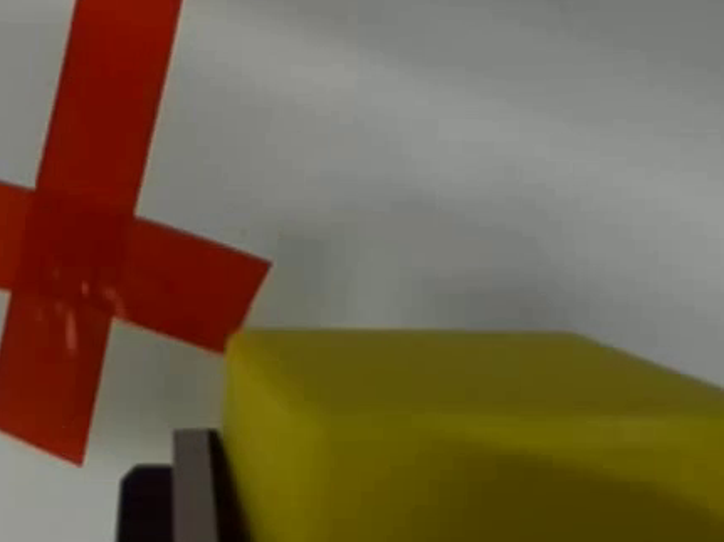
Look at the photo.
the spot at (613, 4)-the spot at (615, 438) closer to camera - The spot at (615, 438)
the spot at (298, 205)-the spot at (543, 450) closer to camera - The spot at (543, 450)
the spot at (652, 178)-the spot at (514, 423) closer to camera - The spot at (514, 423)
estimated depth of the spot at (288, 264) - 208mm
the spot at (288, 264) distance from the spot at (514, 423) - 96mm
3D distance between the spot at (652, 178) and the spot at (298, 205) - 69mm
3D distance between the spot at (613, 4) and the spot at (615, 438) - 128mm
